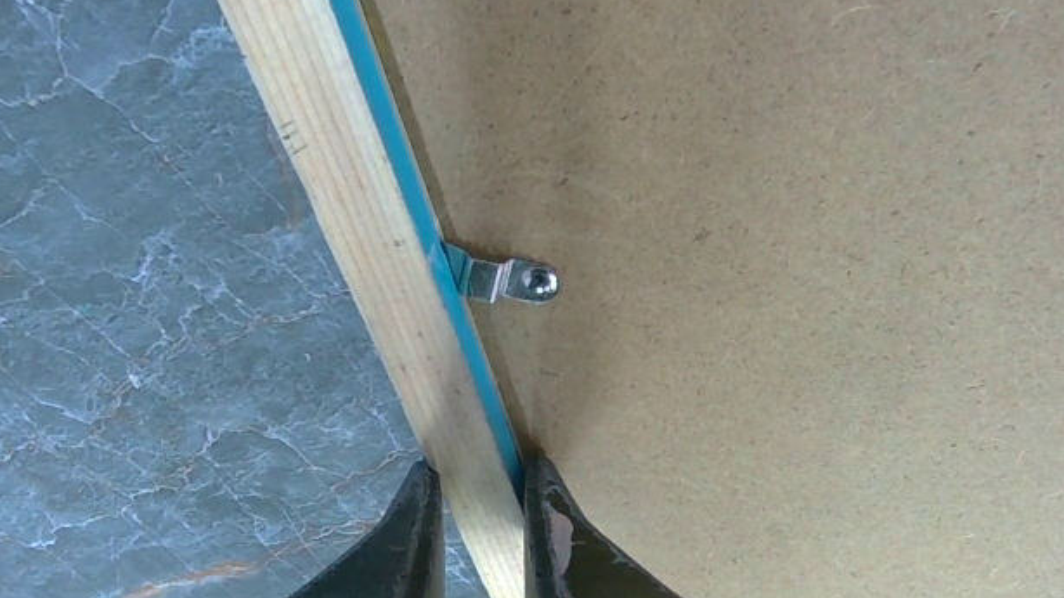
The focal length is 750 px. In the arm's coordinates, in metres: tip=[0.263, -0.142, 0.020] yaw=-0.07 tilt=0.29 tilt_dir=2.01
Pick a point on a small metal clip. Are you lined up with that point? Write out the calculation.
Small metal clip: at (519, 278)
Going straight down, the gripper lands at: (490, 463)
Gap right in the picture ≈ 0.005 m
Gap up in the picture ≈ 0.042 m
Picture right, in the arm's axes = (cos(yaw), sin(yaw)) = (cos(-0.07), sin(-0.07)) = (0.998, -0.070)
Picture up, in the arm's axes = (-sin(yaw), cos(yaw)) = (0.070, 0.998)
Move = gap right × picture right + gap up × picture up = 0.005 × (0.998, -0.070) + 0.042 × (0.070, 0.998) = (0.008, 0.042) m
New position = tip + move = (0.263, -0.142) + (0.008, 0.042) = (0.271, -0.100) m
Distance to move = √(0.008² + 0.042²) = 0.043 m
Lined up (within 0.02 m)? 0.043 ≥ 0.02, so no
